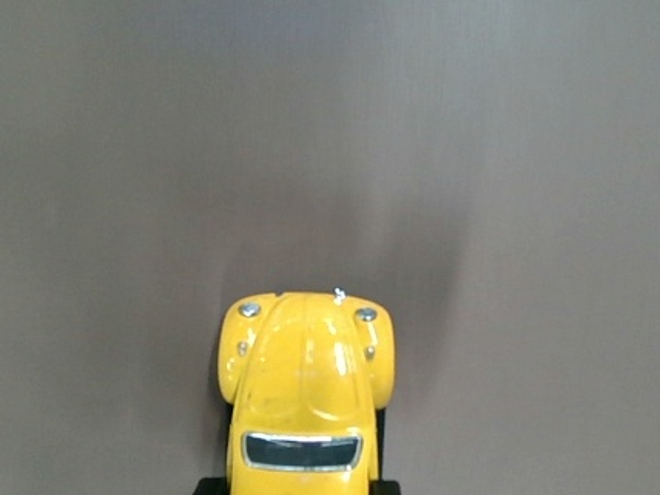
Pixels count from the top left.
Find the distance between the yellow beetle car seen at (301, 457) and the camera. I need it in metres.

0.137 metres, roughly.

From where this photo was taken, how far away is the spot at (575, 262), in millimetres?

Roughly 177 millimetres from the viewpoint.

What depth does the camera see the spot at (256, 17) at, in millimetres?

Roughly 173 millimetres from the viewpoint.

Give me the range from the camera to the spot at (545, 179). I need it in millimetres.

I'd say 177 millimetres.

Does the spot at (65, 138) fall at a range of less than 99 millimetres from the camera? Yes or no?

No

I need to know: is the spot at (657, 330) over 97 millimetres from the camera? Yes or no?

Yes

